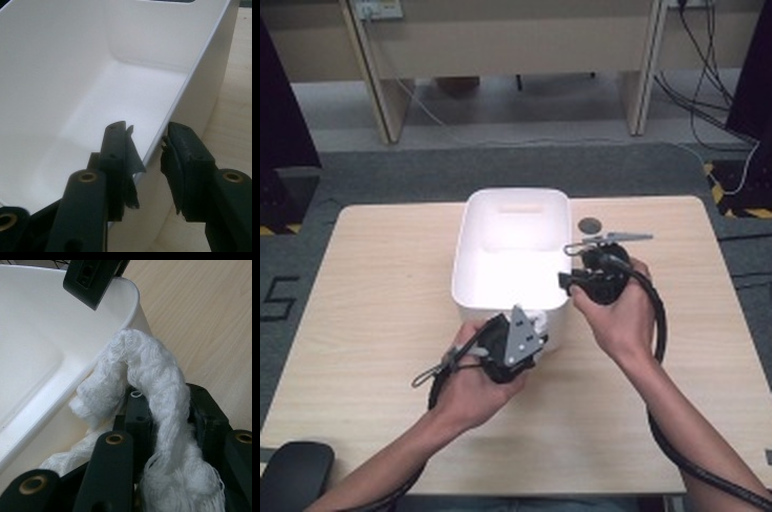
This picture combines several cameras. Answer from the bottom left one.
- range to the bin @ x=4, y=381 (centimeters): 31.5
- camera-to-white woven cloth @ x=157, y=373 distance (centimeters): 9.2
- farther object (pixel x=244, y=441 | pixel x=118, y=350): pixel x=118, y=350
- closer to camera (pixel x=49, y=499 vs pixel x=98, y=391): pixel x=49, y=499
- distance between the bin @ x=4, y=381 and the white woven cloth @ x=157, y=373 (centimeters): 28.1
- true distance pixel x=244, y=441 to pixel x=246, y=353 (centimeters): 20.4
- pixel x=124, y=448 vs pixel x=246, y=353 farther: pixel x=246, y=353
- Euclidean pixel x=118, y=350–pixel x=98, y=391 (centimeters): 2.0
